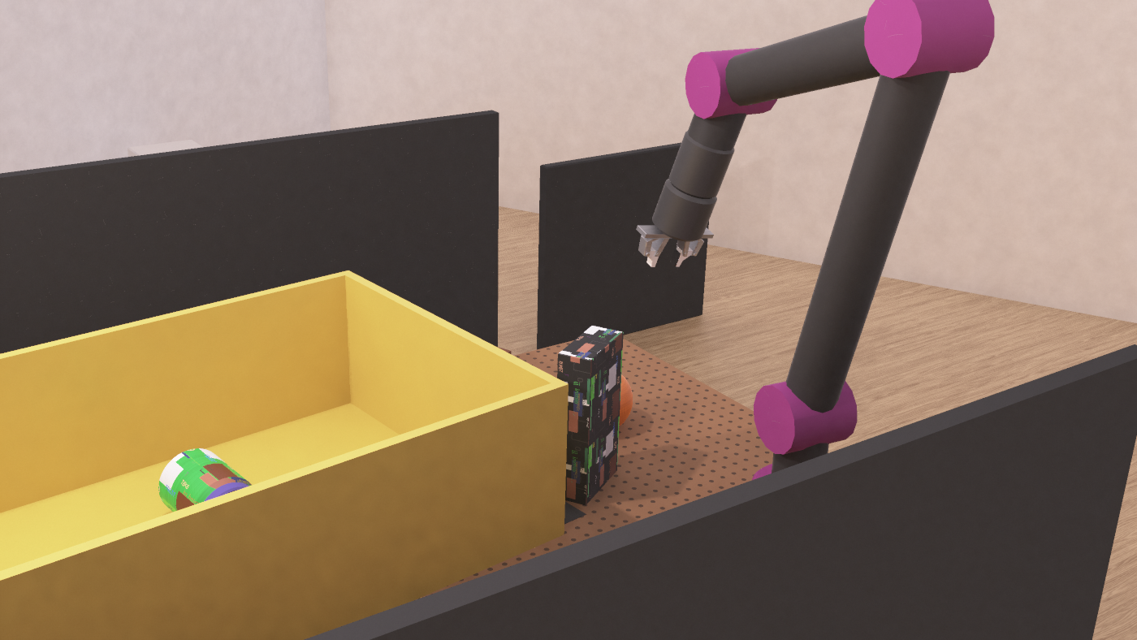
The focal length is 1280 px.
Which is closer to where the photo was taken from, the surface at x=38, y=614 or the surface at x=162, y=404?
[a] the surface at x=162, y=404
[b] the surface at x=38, y=614
Answer:
b
Which is closer to where the photo was taken from, the surface at x=1128, y=630 or the box seen at x=591, y=410?
[a] the surface at x=1128, y=630
[b] the box seen at x=591, y=410
Answer:
b
Which is closer to where the photo was taken from, the surface at x=926, y=184 or the surface at x=172, y=475?
[a] the surface at x=926, y=184
[b] the surface at x=172, y=475
Answer:
b
Are the camera and the surface at x=168, y=348 separated by more than 300 cm?
[a] No
[b] Yes
Answer:
a
Estimate depth: the surface at x=175, y=506.
[a] 216 cm
[b] 127 cm
Answer:
b
Report the point-to-point distance between the surface at x=926, y=184 and the box seen at x=591, y=410.
[a] 586 cm
[b] 1042 cm
[c] 186 cm
[d] 330 cm
Answer:
d
